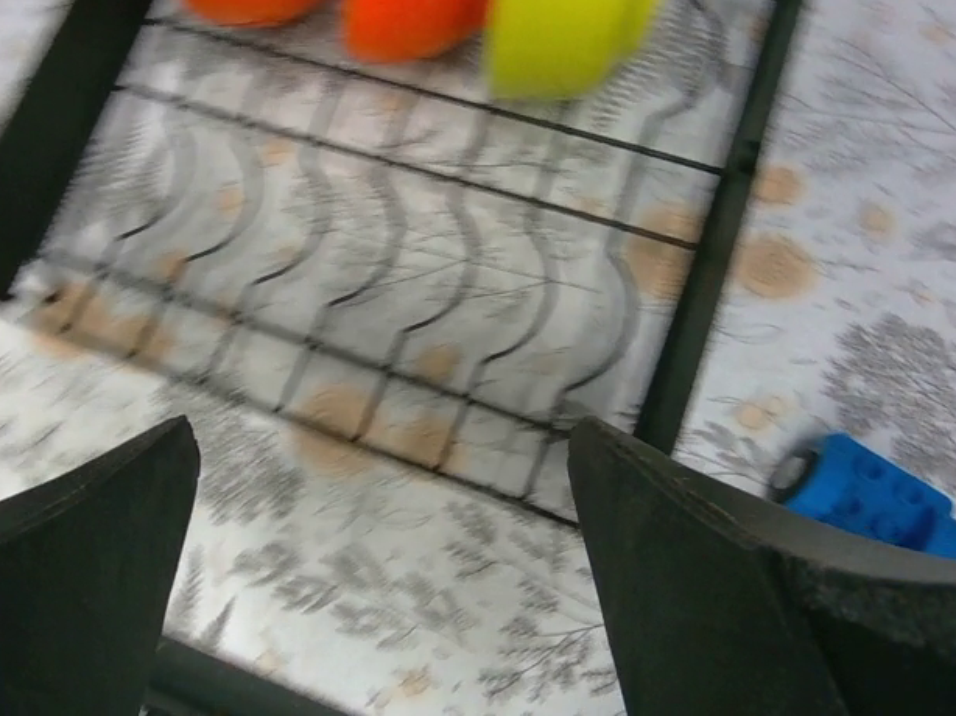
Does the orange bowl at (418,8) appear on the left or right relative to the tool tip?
Right.
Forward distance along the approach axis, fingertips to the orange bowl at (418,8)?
Around 0.174 meters.
